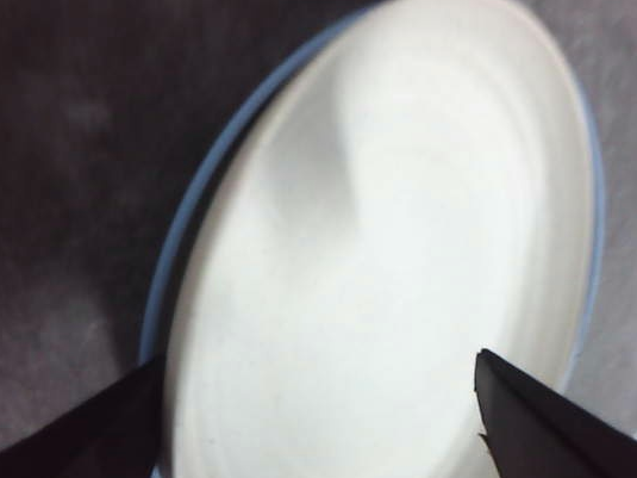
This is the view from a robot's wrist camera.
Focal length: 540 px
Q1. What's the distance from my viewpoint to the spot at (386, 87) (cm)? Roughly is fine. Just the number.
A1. 16

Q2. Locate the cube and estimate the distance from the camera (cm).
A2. no cube in view

